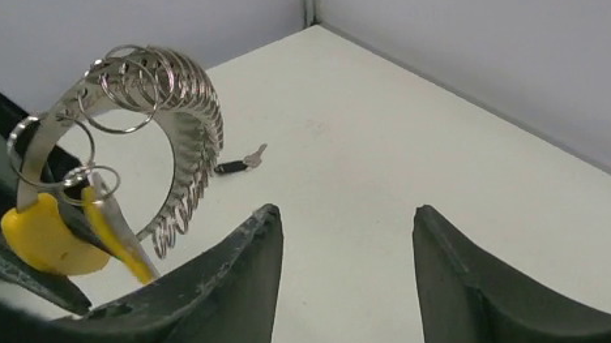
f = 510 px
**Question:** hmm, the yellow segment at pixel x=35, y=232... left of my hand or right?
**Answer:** Left, that's it.

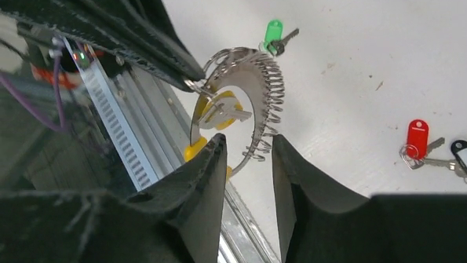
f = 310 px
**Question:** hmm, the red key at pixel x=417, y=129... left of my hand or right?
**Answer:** Right, that's it.

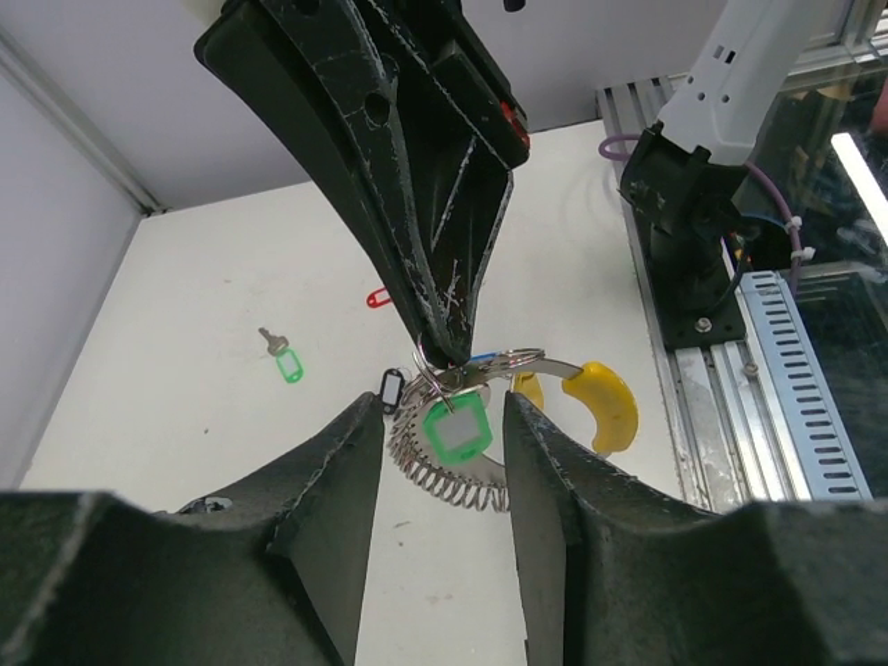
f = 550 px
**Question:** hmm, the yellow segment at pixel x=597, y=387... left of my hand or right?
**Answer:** Right, that's it.

